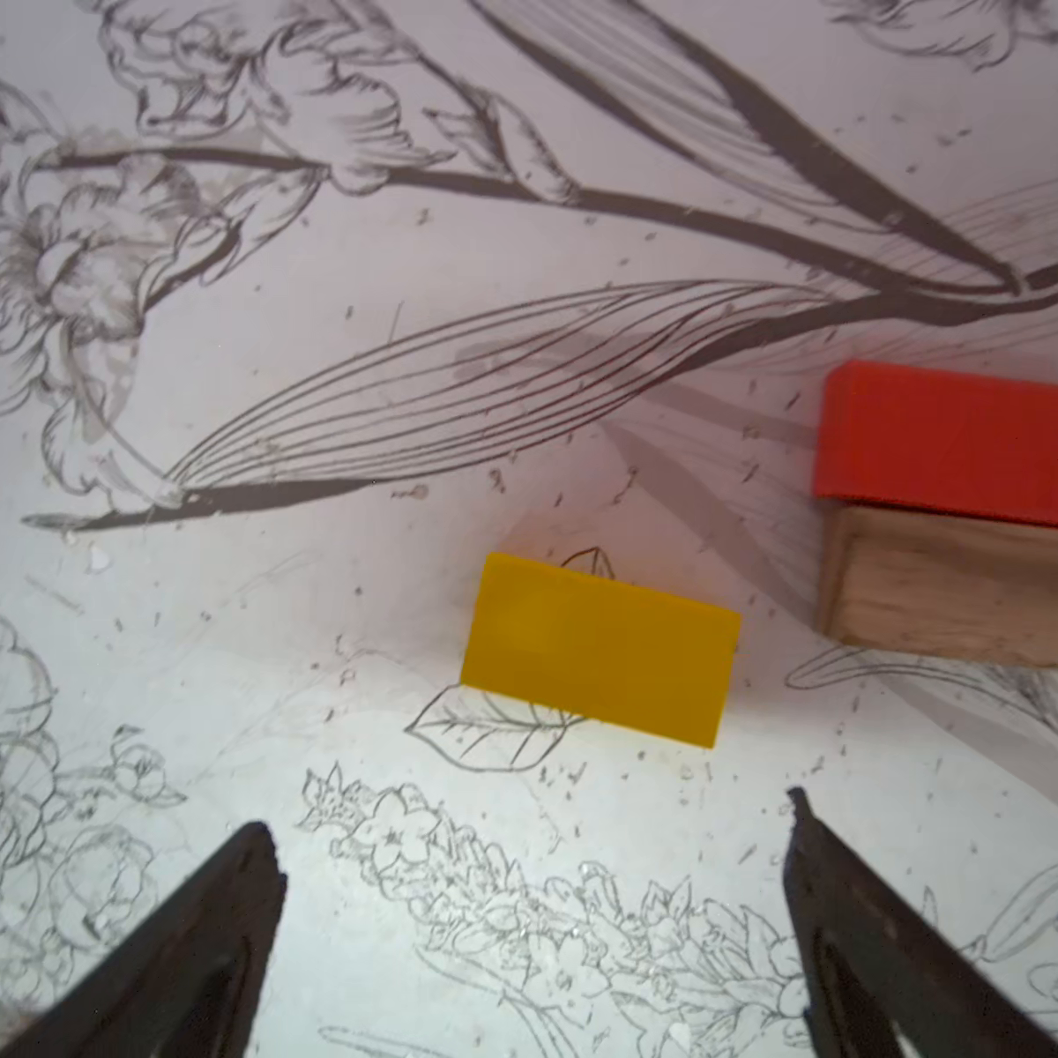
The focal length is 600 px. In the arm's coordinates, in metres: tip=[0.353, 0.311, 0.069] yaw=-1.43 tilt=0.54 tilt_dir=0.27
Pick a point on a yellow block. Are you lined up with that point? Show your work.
Yellow block: pixel (600, 649)
Going straight down, the gripper lands at: (548, 748)
Gap right in the image: about 0.012 m
Gap up in the image: about 0.027 m
Image right, in the arm's axes = (cos(yaw), sin(yaw)) = (cos(-1.43), sin(-1.43)) = (0.140, -0.990)
Image up, in the arm's axes = (-sin(yaw), cos(yaw)) = (0.990, 0.140)
Move = gap right * image right + gap up * image up = 0.012 * (0.140, -0.990) + 0.027 * (0.990, 0.140) = (0.028, -0.008) m
Goal = tip + move = (0.353, 0.311) + (0.028, -0.008) = (0.381, 0.303) m
Length of the move = sqrt(0.028^2 + (-0.008)^2) = 0.029 m
Lined up (within 0.02 m)? 0.029 >= 0.02, so no
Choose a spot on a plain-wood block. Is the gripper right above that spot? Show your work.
Plain-wood block: pixel (972, 592)
Going straight down, the gripper lands at: (548, 748)
Gap right in the image: about 0.095 m
Gap up in the image: about 0.039 m
Image right, in the arm's axes = (cos(yaw), sin(yaw)) = (cos(-1.43), sin(-1.43)) = (0.140, -0.990)
Image up, in the arm's axes = (-sin(yaw), cos(yaw)) = (0.990, 0.140)
Move = gap right * image right + gap up * image up = 0.095 * (0.140, -0.990) + 0.039 * (0.990, 0.140) = (0.052, -0.089) m
Goal = tip + move = (0.353, 0.311) + (0.052, -0.089) = (0.405, 0.222) m
Length of the move = sqrt(0.052^2 + (-0.089)^2) = 0.103 m
Lined up (within 0.02 m)? 0.103 >= 0.02, so no
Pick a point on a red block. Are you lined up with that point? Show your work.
Red block: pixel (968, 443)
Going straight down, the gripper lands at: (548, 748)
Gap right in the image: about 0.095 m
Gap up in the image: about 0.070 m
Image right, in the arm's axes = (cos(yaw), sin(yaw)) = (cos(-1.43), sin(-1.43)) = (0.140, -0.990)
Image up, in the arm's axes = (-sin(yaw), cos(yaw)) = (0.990, 0.140)
Move = gap right * image right + gap up * image up = 0.095 * (0.140, -0.990) + 0.070 * (0.990, 0.140) = (0.083, -0.084) m
Goal = tip + move = (0.353, 0.311) + (0.083, -0.084) = (0.436, 0.227) m
Length of the move = sqrt(0.083^2 + (-0.084)^2) = 0.118 m
Lined up (within 0.02 m)? 0.118 >= 0.02, so no
